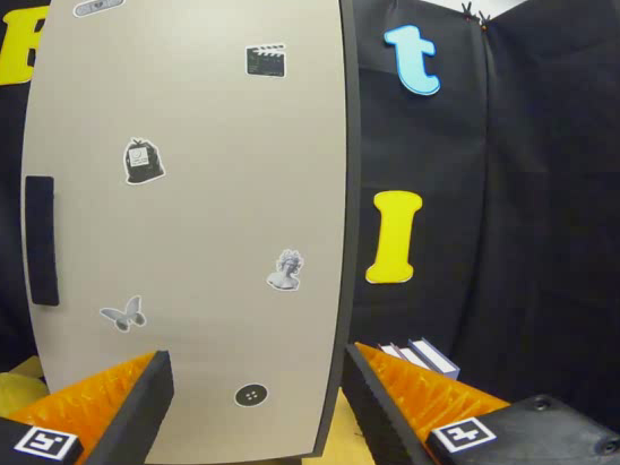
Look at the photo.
How far away from the viewer does pixel 450,296 sit? 110.1 cm
What's the range from the camera to pixel 128,223? 32.1 cm
Which sits further from the lens, pixel 380,216 or pixel 287,373? pixel 380,216
From the camera's point of view, is pixel 306,384 more than 20 cm away? (Y/N) Y
Which one is farther, camera-wise: pixel 170,258 or pixel 11,83? pixel 11,83
